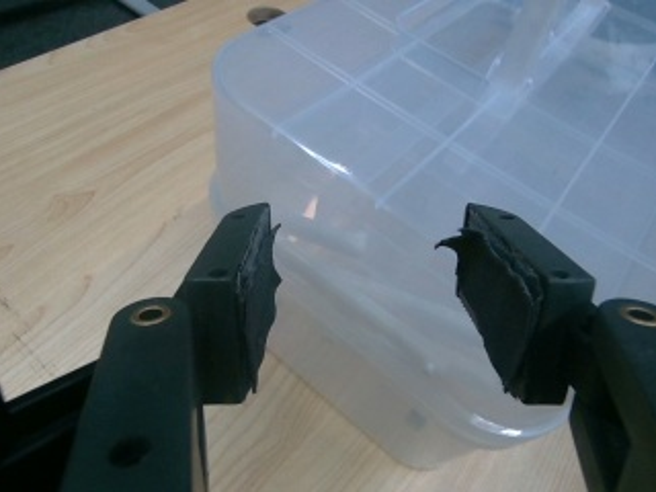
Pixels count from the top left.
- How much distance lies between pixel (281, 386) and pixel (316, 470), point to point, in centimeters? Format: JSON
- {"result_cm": 5.3}
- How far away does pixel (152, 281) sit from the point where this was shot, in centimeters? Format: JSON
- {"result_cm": 30.8}
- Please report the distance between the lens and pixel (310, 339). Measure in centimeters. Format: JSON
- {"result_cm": 25.1}
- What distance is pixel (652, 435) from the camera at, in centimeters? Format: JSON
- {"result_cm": 5.3}
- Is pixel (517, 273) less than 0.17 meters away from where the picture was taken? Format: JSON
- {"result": true}
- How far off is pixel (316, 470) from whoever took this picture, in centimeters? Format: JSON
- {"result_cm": 25.2}
